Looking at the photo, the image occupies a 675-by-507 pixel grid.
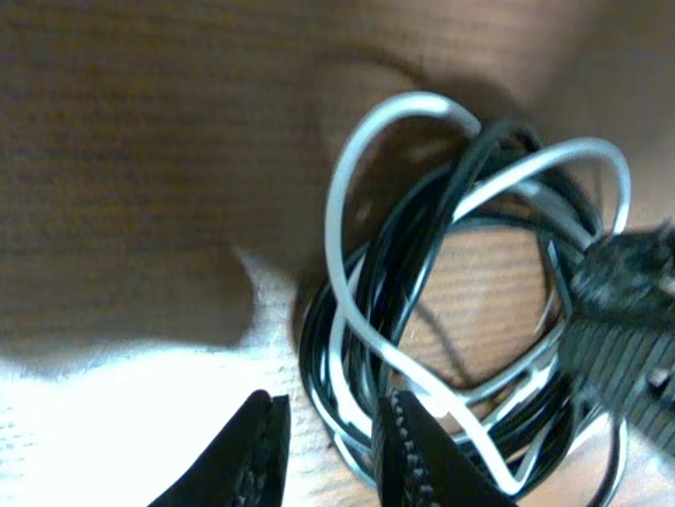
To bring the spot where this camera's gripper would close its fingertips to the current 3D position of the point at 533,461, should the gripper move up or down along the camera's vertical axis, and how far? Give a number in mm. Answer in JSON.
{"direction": "down", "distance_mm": 39}

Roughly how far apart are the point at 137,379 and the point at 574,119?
0.438 ft

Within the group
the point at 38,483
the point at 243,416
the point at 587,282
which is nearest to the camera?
the point at 243,416

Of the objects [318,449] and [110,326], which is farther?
[318,449]

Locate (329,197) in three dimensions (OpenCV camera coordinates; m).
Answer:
(-0.002, -0.013, 0.103)

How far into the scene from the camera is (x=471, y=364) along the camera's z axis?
14.6 cm

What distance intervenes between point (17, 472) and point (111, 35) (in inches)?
3.60

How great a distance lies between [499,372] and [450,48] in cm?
10.4

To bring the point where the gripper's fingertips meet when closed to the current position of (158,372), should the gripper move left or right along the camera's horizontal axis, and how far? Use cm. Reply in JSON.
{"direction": "left", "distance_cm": 3.9}

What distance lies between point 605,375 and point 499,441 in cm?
7.4

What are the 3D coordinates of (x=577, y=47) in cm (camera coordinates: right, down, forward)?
(6.4, -5.5, 12.2)

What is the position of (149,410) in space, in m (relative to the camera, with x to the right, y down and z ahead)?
(-0.043, 0.036, 0.105)

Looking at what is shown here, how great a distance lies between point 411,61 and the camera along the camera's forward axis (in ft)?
0.338

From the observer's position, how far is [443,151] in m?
0.114

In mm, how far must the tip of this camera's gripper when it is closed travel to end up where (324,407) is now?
21

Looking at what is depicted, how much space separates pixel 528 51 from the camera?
11.5cm

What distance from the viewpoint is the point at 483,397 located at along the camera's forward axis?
15.2cm

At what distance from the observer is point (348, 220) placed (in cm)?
11.0

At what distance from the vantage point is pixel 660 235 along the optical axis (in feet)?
0.342

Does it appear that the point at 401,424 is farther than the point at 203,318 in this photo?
No

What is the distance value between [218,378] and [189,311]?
1.9cm

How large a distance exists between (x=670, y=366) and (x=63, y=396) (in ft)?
0.387

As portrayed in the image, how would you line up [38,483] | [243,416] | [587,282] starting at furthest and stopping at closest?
[587,282] → [38,483] → [243,416]

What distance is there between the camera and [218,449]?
0.066 meters

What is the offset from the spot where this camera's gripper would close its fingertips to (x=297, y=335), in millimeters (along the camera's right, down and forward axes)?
(-8, -13, 19)

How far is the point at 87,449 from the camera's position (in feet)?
0.333
